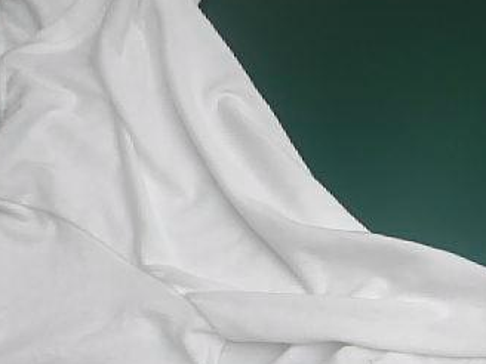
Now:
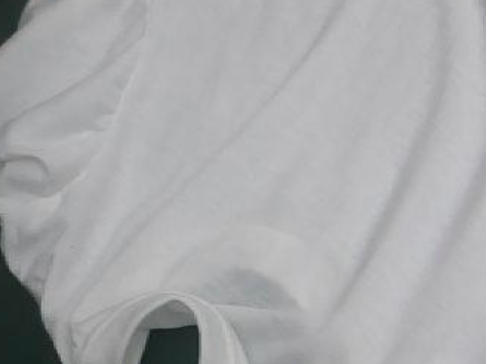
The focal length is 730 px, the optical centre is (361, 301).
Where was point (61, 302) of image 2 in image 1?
out of view
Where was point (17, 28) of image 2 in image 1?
out of view
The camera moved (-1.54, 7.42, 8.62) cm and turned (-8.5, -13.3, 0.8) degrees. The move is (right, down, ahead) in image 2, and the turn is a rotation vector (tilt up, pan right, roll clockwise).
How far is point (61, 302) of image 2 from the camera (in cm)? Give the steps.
Match in image 1: out of view, so can't triangulate
Depth by eye: about 38.2 cm
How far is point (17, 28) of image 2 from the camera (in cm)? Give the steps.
Match in image 1: out of view, so can't triangulate
Depth by eye: about 45.4 cm
